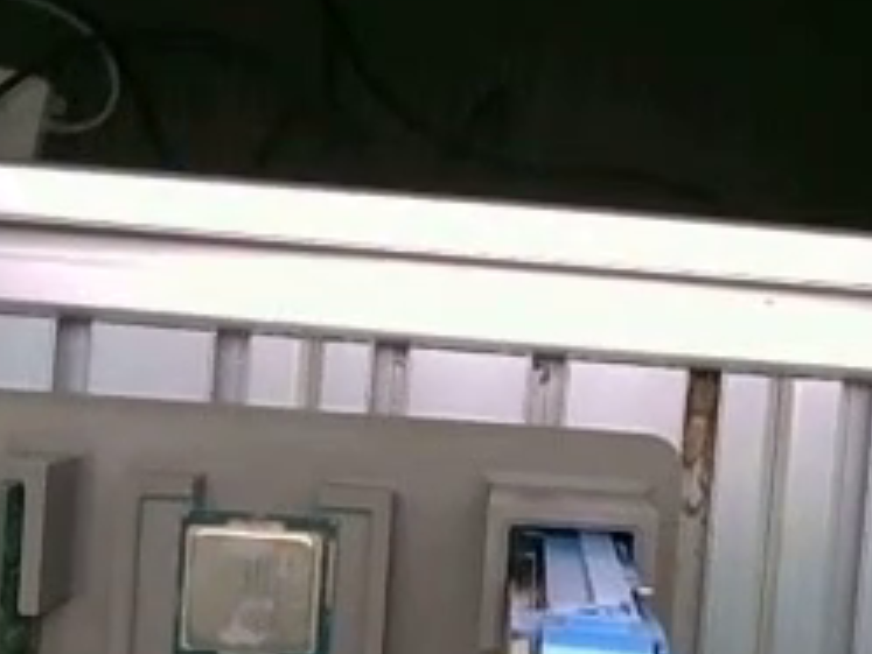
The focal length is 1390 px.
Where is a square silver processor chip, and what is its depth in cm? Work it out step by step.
Position in the image: (253, 571)
Opposite edges: (184, 587), (323, 598)
Span in pixels = sqrt((323 - 184)**2 + (598 - 587)**2) = 139 px
Physical span ~ 3.4 cm
Depth = focal length * physical span / span in pixels = 1390 * 3.4 / 139 = 34.0 cm
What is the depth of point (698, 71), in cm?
120.0
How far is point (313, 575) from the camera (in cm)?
33.0
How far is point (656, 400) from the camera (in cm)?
35.6
